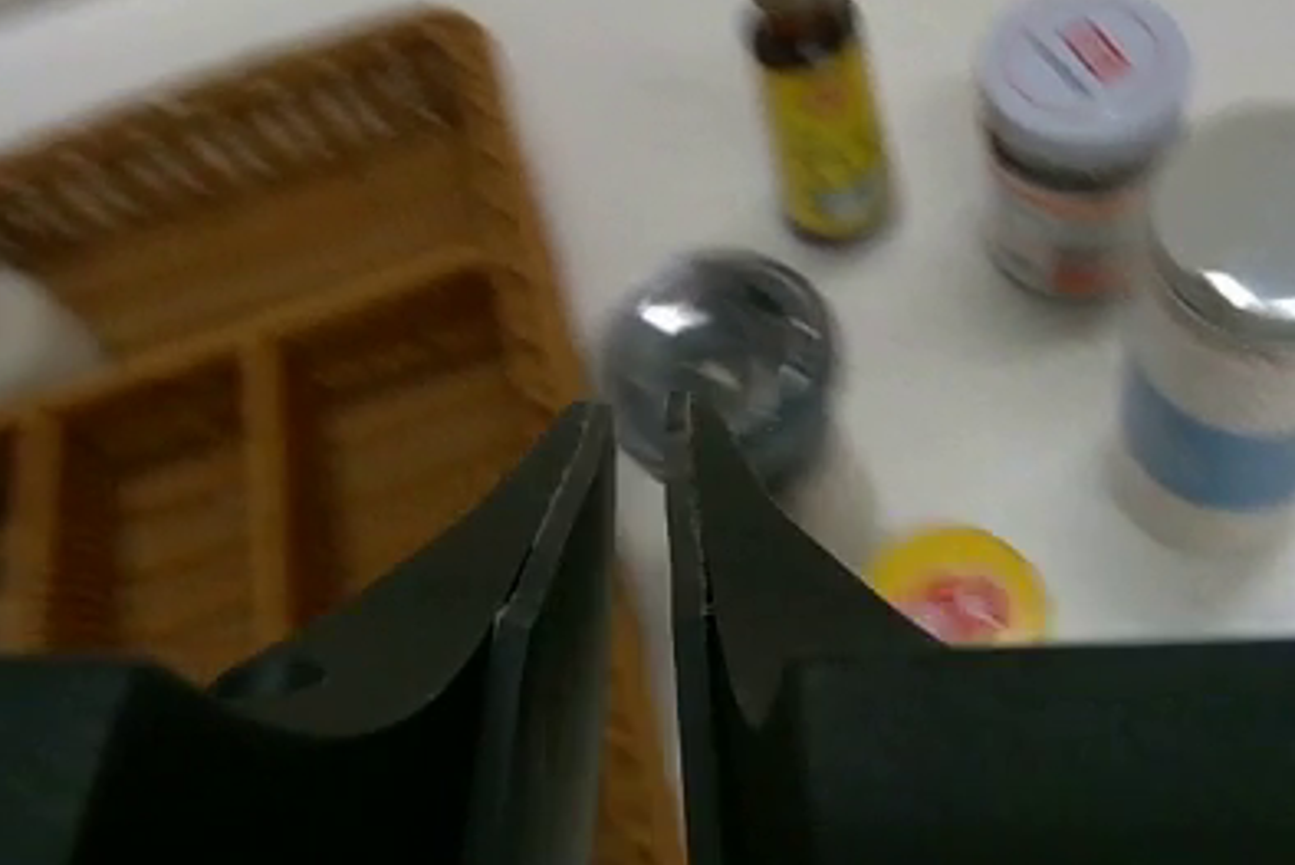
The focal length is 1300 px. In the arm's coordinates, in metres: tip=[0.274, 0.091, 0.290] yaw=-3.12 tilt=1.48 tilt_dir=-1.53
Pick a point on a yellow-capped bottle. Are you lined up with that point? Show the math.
Yellow-capped bottle: at (803, 47)
Going straight down, the gripper lands at: (900, 852)
Error right in the picture ~ 0.006 m, after correcting for the viewing angle (in raw pixels, the point is left of the landing spot)
Error up in the picture ~ 0.210 m
Picture right, in the arm's axes = (cos(yaw), sin(yaw)) = (cos(-3.12), sin(-3.12)) = (-1.000, -0.022)
Picture up, in the arm's axes = (-sin(yaw), cos(yaw)) = (0.022, -1.000)
Move = error right * picture right + error up * picture up = 0.006 * (-1.000, -0.022) + 0.210 * (0.022, -1.000) = (-0.001, -0.210) m
Goal = tip + move = (0.274, 0.091) + (-0.001, -0.210) = (0.273, -0.119) m
Distance to move = sqrt((-0.001)**2 + (-0.210)**2) = 0.210 m
Lined up (within 0.02 m)? 0.210 >= 0.02, so no
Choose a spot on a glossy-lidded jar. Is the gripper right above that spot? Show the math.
Glossy-lidded jar: at (1083, 67)
Going straight down, the gripper lands at: (900, 852)
Error right in the picture ~ 0.086 m
Error up in the picture ~ 0.196 m
Picture right, in the arm's axes = (cos(yaw), sin(yaw)) = (cos(-3.12), sin(-3.12)) = (-1.000, -0.022)
Picture up, in the arm's axes = (-sin(yaw), cos(yaw)) = (0.022, -1.000)
Move = error right * picture right + error up * picture up = 0.086 * (-1.000, -0.022) + 0.196 * (0.022, -1.000) = (-0.082, -0.198) m
Goal = tip + move = (0.274, 0.091) + (-0.082, -0.198) = (0.192, -0.107) m
Distance to move = sqrt((-0.082)**2 + (-0.198)**2) = 0.214 m
Lined up (within 0.02 m)? 0.214 >= 0.02, so no
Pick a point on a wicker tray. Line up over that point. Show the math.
Wicker tray: at (300, 238)
Going straight down, the gripper lands at: (900, 852)
Error right in the picture ~ -0.218 m
Error up in the picture ~ 0.242 m
Picture right, in the arm's axes = (cos(yaw), sin(yaw)) = (cos(-3.12), sin(-3.12)) = (-1.000, -0.022)
Picture up, in the arm's axes = (-sin(yaw), cos(yaw)) = (0.022, -1.000)
Move = error right * picture right + error up * picture up = -0.218 * (-1.000, -0.022) + 0.242 * (0.022, -1.000) = (0.223, -0.237) m
Goal = tip + move = (0.274, 0.091) + (0.223, -0.237) = (0.497, -0.146) m
Distance to move = sqrt(0.223**2 + (-0.237)**2) = 0.325 m
Already lined up (within 0.02 m)? 0.325 >= 0.02, so no
